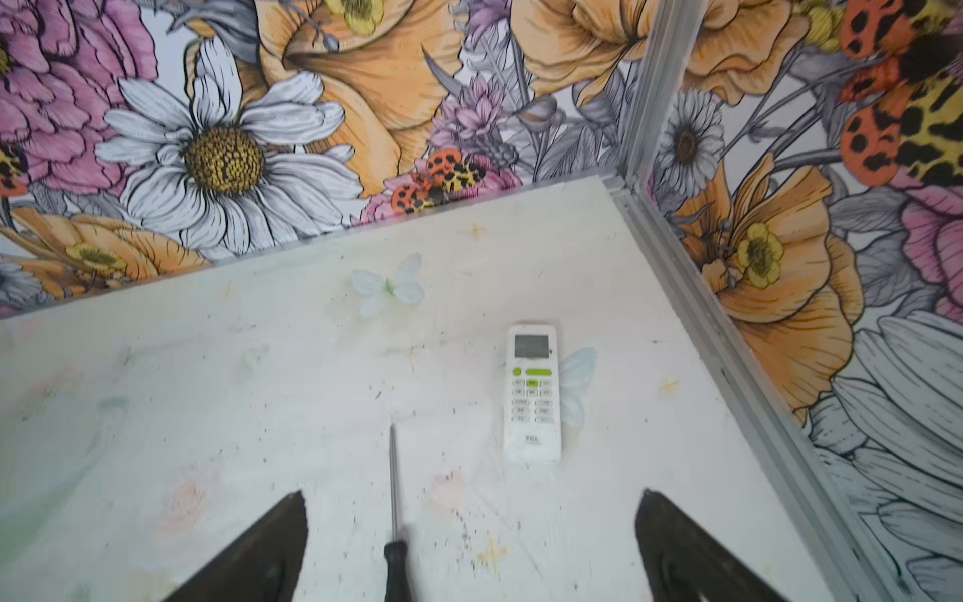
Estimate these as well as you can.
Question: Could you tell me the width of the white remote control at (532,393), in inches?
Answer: Maybe 2.2 inches.

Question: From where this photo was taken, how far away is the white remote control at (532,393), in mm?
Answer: Around 350 millimeters.

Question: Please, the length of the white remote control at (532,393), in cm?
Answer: It's about 14.0 centimeters long.

